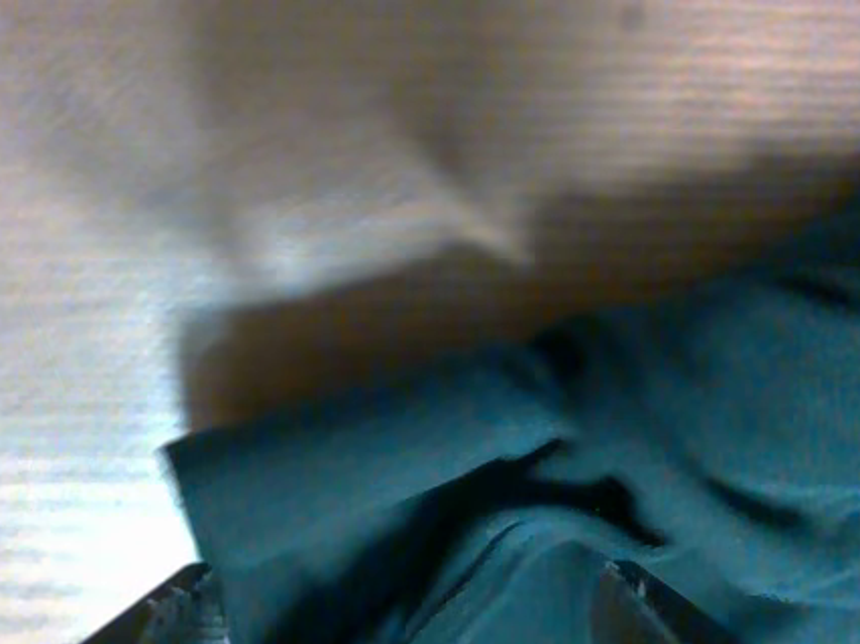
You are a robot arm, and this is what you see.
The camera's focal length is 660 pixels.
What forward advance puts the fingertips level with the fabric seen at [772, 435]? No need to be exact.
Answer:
Approximately 0.04 m
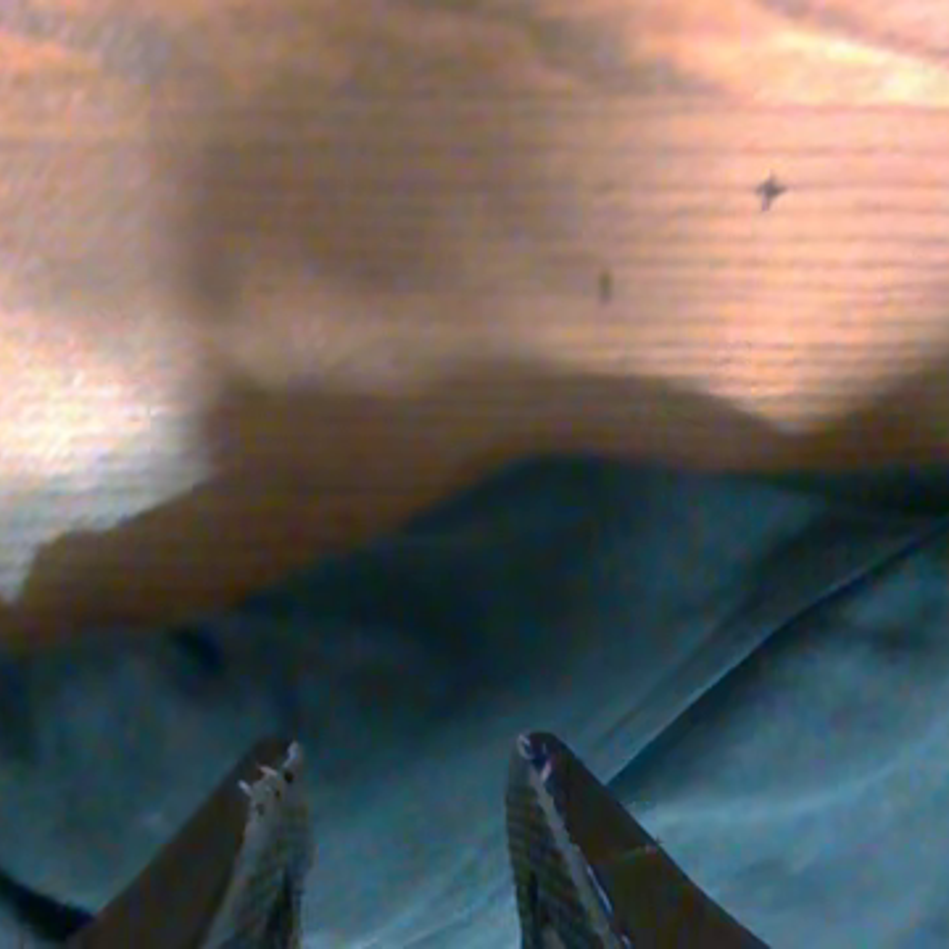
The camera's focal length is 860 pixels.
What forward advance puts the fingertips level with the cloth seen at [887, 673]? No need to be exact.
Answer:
Approximately 0.06 m
